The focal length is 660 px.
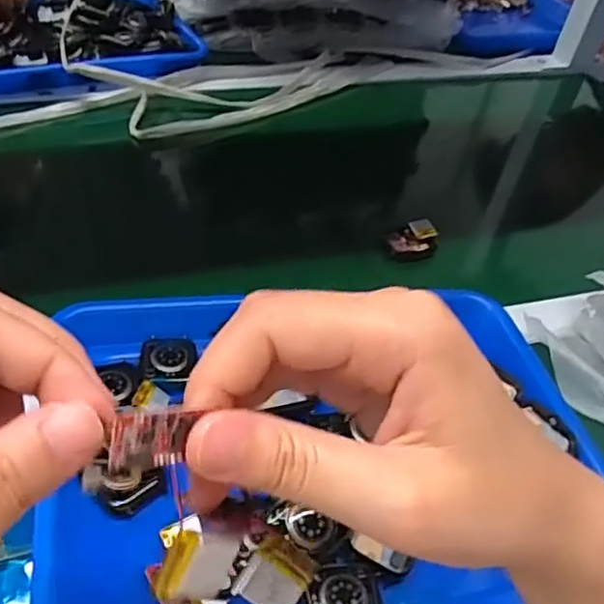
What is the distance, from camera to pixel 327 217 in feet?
3.302

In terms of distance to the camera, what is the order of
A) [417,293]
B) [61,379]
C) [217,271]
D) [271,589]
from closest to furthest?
[61,379] → [417,293] → [271,589] → [217,271]

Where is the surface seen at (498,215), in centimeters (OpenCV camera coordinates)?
(29.6, -13.1, 102.4)

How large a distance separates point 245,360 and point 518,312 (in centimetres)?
37.7

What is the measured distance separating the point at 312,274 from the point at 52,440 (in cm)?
88.9

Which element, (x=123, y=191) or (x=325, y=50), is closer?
(x=325, y=50)

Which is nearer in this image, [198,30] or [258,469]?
[258,469]

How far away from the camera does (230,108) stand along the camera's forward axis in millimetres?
711

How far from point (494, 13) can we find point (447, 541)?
1003mm

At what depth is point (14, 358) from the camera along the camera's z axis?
14.9 centimetres

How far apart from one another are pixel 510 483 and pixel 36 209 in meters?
1.102

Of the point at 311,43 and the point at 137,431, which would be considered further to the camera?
the point at 311,43

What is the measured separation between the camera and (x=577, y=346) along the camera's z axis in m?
0.496

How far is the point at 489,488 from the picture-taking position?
169mm

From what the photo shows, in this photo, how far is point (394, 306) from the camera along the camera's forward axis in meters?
0.169

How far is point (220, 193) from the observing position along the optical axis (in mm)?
926

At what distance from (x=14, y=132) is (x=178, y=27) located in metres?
0.256

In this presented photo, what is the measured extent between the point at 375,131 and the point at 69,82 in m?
0.439

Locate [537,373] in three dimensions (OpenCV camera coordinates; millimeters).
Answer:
(158, 48, 452)

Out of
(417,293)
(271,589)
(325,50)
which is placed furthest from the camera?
(325,50)

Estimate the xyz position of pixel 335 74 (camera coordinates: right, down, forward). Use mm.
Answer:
(39, -266, 784)

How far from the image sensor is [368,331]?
166mm

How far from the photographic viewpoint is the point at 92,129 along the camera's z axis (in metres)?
0.716
